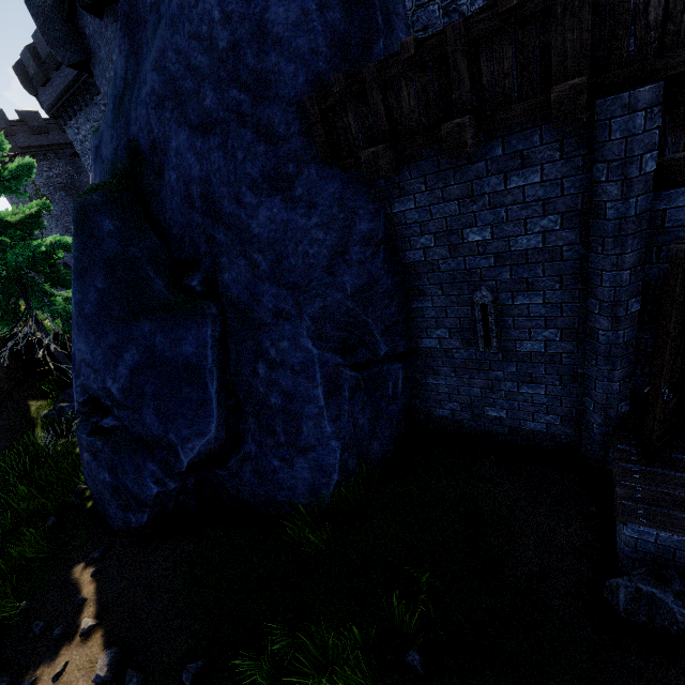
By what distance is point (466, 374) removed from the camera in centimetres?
568

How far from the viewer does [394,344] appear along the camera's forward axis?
18.9 feet

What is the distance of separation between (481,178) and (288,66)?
321 cm

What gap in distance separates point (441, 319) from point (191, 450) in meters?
4.60

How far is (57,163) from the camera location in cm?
3384

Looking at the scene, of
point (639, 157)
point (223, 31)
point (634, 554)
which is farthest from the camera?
point (223, 31)

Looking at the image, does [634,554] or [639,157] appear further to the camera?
[634,554]

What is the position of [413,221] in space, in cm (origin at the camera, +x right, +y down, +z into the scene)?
(100, -171, 482)

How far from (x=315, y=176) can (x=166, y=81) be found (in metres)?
3.40

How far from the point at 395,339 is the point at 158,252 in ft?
14.5

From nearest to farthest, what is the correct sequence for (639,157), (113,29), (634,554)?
1. (639,157)
2. (634,554)
3. (113,29)

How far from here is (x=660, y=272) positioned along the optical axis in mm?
3729

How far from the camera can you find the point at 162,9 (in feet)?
19.6

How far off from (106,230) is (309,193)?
12.4 ft

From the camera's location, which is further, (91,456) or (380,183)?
(91,456)

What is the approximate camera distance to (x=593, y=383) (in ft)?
15.0

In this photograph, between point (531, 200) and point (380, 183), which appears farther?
point (380, 183)

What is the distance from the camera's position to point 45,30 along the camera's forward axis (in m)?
9.41

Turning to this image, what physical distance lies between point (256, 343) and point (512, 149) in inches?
171

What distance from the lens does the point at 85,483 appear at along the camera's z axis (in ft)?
28.2

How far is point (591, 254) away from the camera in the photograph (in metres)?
3.93

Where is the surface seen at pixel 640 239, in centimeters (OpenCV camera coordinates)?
(314, -109, 360)

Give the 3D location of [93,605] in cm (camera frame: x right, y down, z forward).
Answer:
(-393, 415, 541)
